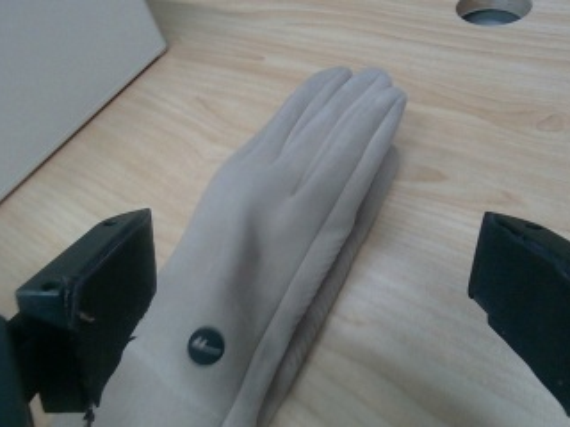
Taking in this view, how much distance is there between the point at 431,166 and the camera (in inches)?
8.65

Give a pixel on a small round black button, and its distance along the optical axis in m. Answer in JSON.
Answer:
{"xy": [203, 347], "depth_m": 0.161}

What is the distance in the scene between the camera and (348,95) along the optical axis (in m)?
0.209

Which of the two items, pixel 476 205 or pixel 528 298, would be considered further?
pixel 476 205

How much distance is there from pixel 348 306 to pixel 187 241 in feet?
0.287

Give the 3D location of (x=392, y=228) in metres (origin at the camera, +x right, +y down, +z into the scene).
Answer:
(0.056, 0.008, 0.203)

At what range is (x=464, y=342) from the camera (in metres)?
0.167

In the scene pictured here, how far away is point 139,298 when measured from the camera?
88 mm

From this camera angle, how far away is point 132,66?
1.053 ft

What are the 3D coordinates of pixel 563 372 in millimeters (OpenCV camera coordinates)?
(51, 29, 72)

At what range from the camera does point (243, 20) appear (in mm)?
346

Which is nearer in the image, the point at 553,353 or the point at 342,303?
the point at 553,353

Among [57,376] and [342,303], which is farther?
[342,303]

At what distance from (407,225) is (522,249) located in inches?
4.86

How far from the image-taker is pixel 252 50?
31.7 centimetres

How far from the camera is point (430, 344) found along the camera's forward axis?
0.169 metres

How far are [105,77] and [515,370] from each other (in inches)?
12.92

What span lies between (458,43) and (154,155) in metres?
0.228
